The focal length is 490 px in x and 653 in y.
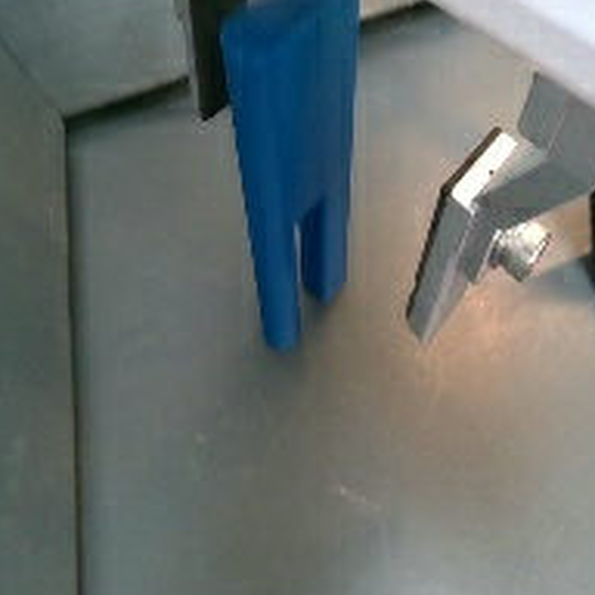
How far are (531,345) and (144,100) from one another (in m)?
0.208

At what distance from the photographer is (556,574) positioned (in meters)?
0.154

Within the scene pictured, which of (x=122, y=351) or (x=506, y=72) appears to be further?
(x=506, y=72)

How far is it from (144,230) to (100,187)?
0.033 meters

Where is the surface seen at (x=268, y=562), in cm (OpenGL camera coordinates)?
(-1.0, -6.5, -15.8)

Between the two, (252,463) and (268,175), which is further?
(252,463)

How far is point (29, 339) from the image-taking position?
17.3 cm

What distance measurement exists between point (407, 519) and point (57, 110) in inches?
8.57

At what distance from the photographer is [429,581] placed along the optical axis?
15.4 cm

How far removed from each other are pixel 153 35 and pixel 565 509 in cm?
23.8

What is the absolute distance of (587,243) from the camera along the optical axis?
0.207 meters

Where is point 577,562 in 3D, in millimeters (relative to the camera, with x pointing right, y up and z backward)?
(88, -63, -155)

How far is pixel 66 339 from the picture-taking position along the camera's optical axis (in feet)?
0.607

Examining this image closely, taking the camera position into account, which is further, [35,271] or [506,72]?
[506,72]

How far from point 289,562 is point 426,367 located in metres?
0.073

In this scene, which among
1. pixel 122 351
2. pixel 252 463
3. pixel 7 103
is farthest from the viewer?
pixel 7 103

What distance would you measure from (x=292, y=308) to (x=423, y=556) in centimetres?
7.5

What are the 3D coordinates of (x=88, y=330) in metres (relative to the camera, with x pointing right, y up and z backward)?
(-0.086, -0.010, -0.197)

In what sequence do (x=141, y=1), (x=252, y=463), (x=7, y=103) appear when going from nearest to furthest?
(x=252, y=463) < (x=7, y=103) < (x=141, y=1)

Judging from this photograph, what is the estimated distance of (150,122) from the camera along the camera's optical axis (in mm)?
250

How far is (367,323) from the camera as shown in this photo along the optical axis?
0.194 metres

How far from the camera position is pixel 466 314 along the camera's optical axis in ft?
0.639

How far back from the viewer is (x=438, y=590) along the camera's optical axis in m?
0.153
